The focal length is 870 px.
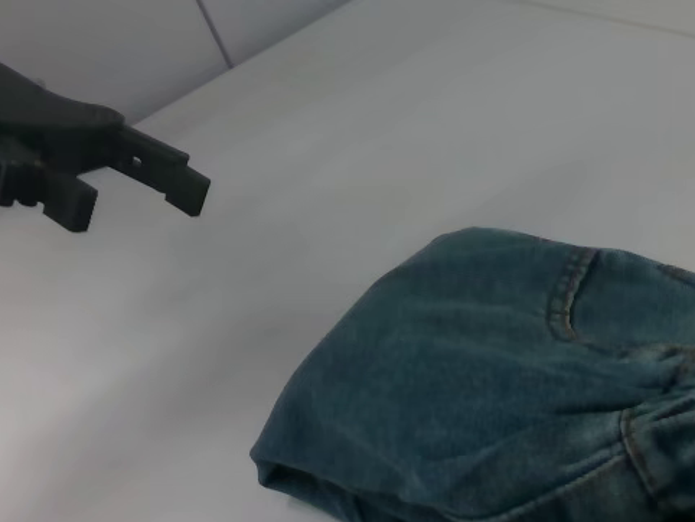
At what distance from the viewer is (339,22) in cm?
85.9

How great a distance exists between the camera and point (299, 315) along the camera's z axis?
0.497 m

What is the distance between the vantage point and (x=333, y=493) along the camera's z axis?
0.379 m

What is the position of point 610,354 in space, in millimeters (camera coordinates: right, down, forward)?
(113, 40, 378)

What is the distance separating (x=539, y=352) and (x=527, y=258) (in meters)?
0.068

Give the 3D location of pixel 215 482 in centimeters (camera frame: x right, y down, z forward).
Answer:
(-6.2, 10.5, 41.6)

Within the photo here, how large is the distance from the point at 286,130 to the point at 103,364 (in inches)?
10.27

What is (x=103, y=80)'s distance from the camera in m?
0.820

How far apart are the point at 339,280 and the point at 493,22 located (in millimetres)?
320

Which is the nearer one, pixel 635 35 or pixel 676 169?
pixel 676 169

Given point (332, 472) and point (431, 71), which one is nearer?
point (332, 472)

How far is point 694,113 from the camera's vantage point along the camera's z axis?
50.5 cm

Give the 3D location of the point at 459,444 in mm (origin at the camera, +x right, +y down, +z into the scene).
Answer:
(45, 74, 352)

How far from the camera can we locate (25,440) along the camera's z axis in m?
0.501

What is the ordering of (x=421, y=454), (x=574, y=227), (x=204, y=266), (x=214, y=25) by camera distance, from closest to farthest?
(x=421, y=454)
(x=574, y=227)
(x=204, y=266)
(x=214, y=25)

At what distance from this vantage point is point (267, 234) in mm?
584

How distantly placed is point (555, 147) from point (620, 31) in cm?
14.5

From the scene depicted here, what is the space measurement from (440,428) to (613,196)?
0.607 feet

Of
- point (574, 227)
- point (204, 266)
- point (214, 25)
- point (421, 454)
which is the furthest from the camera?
point (214, 25)

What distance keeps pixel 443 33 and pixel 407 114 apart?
0.130 m

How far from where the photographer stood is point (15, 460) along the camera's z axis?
0.489 m

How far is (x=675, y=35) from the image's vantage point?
23.07 inches
